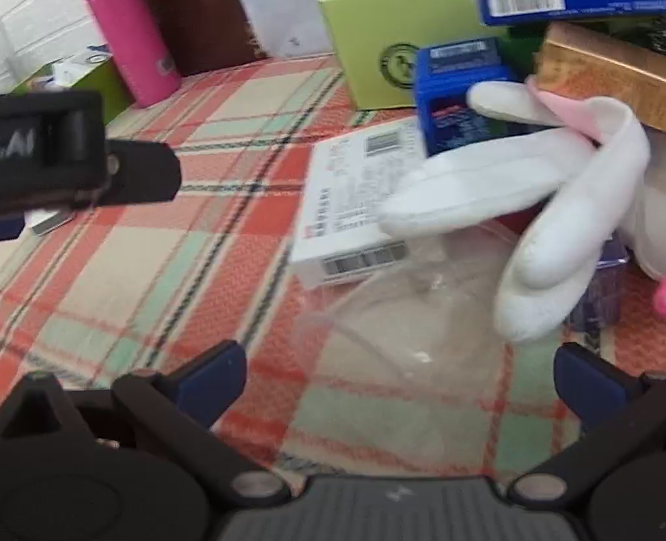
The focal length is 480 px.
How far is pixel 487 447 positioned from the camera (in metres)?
0.157

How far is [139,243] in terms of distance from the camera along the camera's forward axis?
315 millimetres

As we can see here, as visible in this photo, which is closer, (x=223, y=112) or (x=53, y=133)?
(x=53, y=133)

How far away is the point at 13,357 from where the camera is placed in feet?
0.907

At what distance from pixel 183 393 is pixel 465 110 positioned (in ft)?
0.659

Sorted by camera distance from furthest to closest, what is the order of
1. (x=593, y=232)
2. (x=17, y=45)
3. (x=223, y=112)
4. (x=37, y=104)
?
(x=17, y=45) > (x=223, y=112) > (x=593, y=232) > (x=37, y=104)

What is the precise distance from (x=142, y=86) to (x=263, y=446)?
48.1 cm

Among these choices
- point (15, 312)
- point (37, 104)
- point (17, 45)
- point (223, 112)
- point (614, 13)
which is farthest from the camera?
point (17, 45)

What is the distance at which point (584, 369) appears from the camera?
102 mm

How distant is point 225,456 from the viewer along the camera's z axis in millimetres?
67

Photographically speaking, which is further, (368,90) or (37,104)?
(368,90)

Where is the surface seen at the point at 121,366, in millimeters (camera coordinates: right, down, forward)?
(-116, 53, 243)

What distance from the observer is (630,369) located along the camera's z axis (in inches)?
6.06

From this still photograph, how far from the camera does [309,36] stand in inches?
18.45

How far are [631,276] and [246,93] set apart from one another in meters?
0.370

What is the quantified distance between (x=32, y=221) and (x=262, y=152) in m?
0.225

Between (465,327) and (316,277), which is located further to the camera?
(316,277)

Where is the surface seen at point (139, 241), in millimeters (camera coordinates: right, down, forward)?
(-134, -18, 316)

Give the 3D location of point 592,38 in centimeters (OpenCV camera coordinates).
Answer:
(11.2, -10.1, 17.2)

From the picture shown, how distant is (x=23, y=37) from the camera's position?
64.3cm

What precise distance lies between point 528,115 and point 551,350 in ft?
0.350

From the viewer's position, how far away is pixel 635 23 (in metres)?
0.188

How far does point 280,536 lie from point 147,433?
0.112ft
